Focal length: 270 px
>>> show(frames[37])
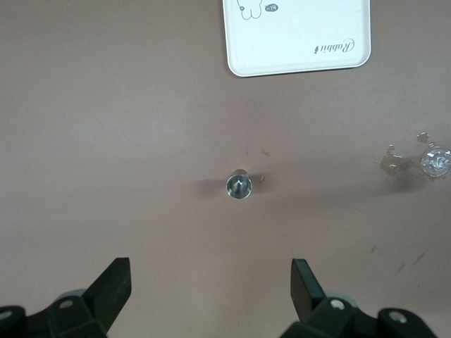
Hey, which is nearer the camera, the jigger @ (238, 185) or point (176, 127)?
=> jigger @ (238, 185)
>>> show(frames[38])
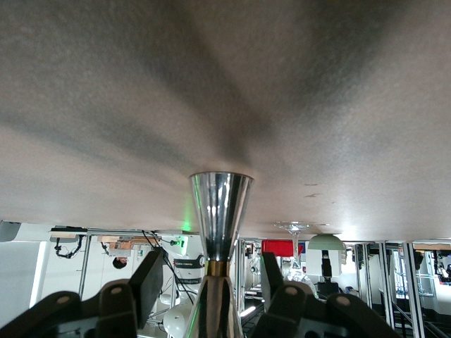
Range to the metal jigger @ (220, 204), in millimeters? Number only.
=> 151
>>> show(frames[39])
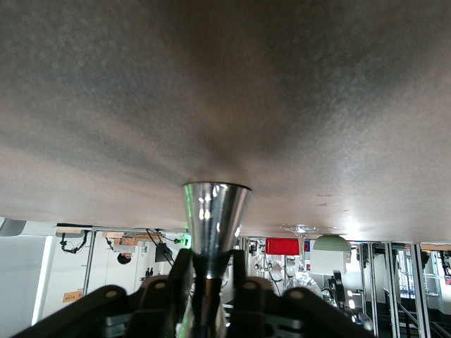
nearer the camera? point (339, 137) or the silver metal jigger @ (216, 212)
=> point (339, 137)
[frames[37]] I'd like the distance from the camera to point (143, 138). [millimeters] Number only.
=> 617
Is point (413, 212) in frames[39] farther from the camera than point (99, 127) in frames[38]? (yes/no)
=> yes
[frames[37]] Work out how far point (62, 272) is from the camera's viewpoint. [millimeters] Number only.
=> 659
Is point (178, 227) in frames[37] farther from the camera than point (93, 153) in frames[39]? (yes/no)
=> yes
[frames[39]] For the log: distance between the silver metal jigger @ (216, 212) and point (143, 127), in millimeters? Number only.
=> 73
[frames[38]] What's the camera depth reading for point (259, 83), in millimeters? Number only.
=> 67
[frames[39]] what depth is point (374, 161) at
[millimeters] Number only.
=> 91
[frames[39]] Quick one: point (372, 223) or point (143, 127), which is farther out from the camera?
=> point (372, 223)
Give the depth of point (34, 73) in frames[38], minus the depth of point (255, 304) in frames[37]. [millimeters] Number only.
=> -601
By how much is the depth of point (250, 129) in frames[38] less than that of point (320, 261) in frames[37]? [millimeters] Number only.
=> 557
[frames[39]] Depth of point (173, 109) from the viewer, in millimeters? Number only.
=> 61
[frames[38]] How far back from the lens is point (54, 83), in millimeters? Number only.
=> 68
